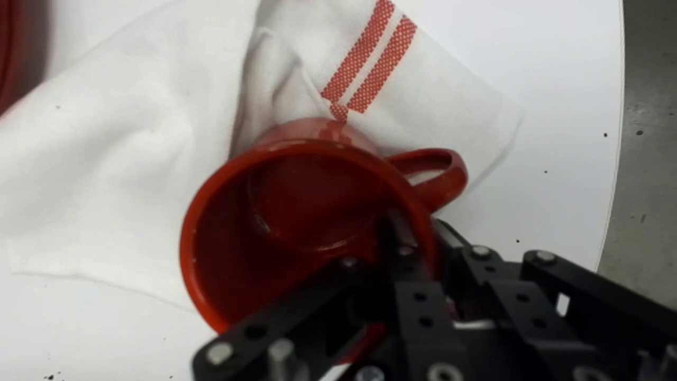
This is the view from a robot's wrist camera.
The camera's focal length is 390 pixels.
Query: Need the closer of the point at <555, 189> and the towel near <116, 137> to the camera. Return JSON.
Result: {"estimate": "towel near <116, 137>"}
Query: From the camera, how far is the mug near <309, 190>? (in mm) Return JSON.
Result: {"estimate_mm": 206}
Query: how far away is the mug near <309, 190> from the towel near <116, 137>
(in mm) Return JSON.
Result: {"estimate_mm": 96}
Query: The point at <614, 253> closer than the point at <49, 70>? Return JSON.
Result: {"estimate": false}
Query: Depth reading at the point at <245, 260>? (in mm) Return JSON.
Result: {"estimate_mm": 187}
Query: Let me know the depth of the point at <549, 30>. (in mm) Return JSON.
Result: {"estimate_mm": 189}
